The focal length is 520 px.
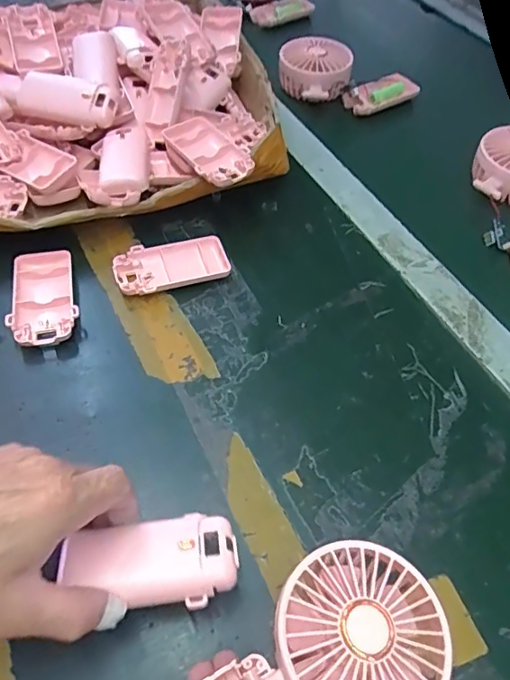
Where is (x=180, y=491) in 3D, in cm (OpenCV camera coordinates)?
(-4.9, 9.9, 34.0)

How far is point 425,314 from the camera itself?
440 millimetres

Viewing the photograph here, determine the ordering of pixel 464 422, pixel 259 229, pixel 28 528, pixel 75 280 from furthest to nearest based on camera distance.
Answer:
pixel 259 229 → pixel 75 280 → pixel 464 422 → pixel 28 528

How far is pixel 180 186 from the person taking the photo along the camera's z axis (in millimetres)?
462

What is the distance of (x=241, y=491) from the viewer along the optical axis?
34.2cm

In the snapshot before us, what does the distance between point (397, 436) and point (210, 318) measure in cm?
17.2

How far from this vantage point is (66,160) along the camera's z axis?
0.46 metres

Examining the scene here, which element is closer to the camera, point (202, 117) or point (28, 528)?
point (28, 528)

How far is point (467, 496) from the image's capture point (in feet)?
1.15

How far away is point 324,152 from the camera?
1.937 ft

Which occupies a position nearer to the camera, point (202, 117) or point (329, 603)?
point (329, 603)

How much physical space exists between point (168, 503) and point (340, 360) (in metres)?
0.17

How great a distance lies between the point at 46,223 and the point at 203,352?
7.02 inches

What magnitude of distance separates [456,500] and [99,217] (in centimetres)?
35.9

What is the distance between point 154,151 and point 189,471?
31.3 cm

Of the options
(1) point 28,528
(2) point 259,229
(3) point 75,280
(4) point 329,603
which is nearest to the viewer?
(1) point 28,528

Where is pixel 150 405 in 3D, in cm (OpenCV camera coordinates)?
(-7.6, 4.8, 38.0)

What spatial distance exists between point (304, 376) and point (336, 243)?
0.514ft

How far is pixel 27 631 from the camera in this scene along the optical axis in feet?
0.74

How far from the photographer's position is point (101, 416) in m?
0.37

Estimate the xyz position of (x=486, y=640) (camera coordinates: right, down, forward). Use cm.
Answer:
(13.3, 17.2, 29.8)

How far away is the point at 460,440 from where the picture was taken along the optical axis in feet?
1.23

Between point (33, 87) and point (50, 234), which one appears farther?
point (33, 87)
